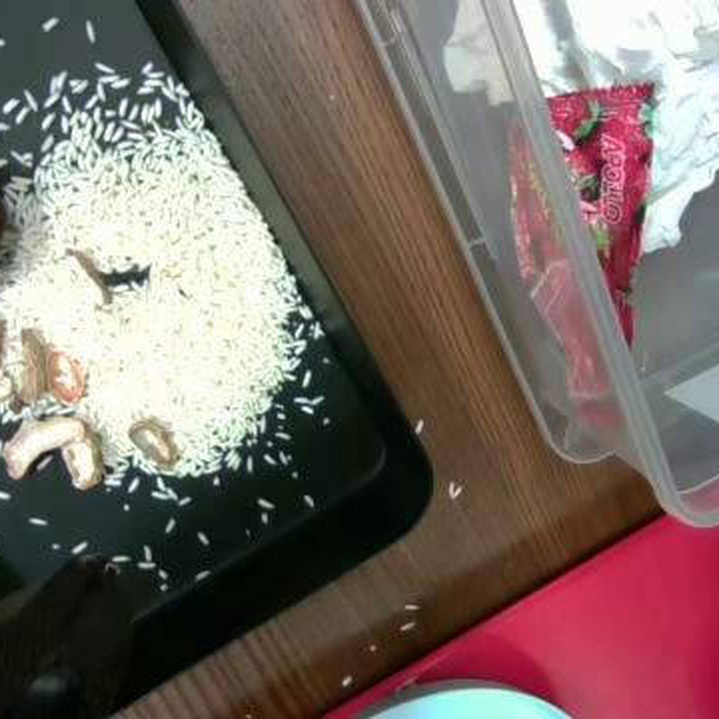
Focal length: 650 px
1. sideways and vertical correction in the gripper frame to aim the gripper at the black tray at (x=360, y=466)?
3.4 centimetres left / 9.3 centimetres down
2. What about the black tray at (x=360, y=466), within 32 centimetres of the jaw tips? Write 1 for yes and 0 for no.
1
